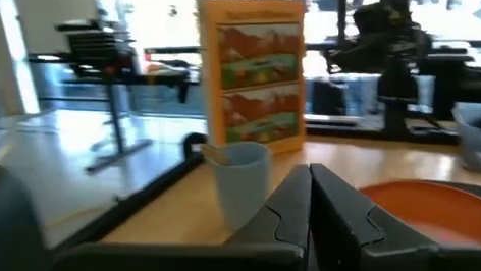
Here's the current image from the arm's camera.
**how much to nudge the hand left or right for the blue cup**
Roughly 2.0 in to the left for the blue cup.

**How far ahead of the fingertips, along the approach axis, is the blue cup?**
9.8 in ahead.

